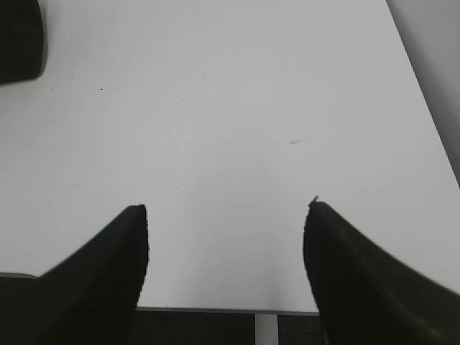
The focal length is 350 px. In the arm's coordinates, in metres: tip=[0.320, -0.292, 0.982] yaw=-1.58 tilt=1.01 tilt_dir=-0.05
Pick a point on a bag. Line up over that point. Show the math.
Bag: pixel (21, 39)
Going straight down, the gripper lands at: (212, 324)
Gap right in the image ≈ -0.208 m
Gap up in the image ≈ 0.275 m
Image right, in the arm's axes = (cos(yaw), sin(yaw)) = (cos(-1.58), sin(-1.58)) = (-0.009, -1.000)
Image up, in the arm's axes = (-sin(yaw), cos(yaw)) = (1.000, -0.009)
Move = gap right * image right + gap up * image up = -0.208 * (-0.009, -1.000) + 0.275 * (1.000, -0.009) = (0.277, 0.206) m
Target = tip + move = (0.320, -0.292) + (0.277, 0.206) = (0.597, -0.086) m
Length of the move = sqrt(0.277^2 + 0.206^2) = 0.345 m
Lined up to begin with (within 0.02 m)? 0.345 >= 0.02, so no
